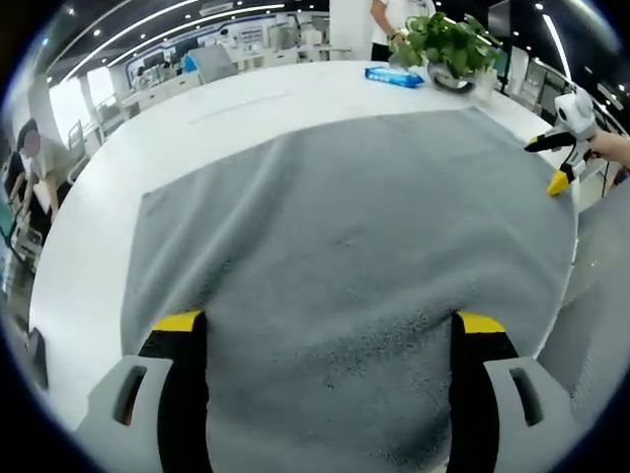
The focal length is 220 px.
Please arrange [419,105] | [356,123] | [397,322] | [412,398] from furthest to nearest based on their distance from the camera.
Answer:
[419,105] > [356,123] > [397,322] > [412,398]

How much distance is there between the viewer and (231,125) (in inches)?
11.59

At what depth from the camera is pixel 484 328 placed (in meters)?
0.07

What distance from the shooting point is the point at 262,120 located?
11.58 inches

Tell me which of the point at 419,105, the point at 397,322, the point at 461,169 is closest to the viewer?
the point at 397,322

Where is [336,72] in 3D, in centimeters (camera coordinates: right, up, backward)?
(6.7, 55.4, -57.0)

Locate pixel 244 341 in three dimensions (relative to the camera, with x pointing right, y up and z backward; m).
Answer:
(-0.040, -0.060, -0.107)

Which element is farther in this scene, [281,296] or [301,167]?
[301,167]

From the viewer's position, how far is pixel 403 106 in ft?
1.08

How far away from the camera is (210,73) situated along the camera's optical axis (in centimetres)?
105.8

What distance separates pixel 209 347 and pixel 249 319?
0.03 m

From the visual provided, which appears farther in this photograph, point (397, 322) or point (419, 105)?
point (419, 105)

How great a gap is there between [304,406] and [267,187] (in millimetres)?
168

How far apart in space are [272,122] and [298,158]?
0.12 metres

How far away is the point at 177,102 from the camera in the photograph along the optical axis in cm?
53.5

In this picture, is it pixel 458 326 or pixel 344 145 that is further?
pixel 344 145

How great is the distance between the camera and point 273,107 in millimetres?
331

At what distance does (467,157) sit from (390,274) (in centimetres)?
21.6

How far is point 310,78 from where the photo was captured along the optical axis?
50.5cm

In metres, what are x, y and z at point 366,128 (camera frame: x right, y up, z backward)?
(0.067, 0.145, -0.256)

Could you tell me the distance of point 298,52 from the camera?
77.94 inches

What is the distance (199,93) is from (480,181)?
0.84m

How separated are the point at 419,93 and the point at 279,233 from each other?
1.777ft
